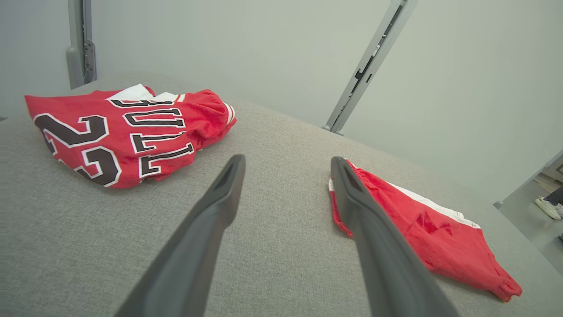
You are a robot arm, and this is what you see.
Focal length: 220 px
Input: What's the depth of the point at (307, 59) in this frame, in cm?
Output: 80 cm.
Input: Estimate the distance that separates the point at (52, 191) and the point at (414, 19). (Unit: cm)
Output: 98 cm.
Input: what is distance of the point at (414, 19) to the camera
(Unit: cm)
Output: 71 cm.
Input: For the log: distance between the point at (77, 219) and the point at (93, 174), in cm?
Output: 4 cm.
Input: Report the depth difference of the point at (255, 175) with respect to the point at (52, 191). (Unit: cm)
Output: 11 cm.
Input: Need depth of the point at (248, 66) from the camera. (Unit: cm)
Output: 82 cm.
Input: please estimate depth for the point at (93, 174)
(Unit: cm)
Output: 20 cm.
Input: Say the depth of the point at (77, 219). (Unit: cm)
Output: 19 cm.
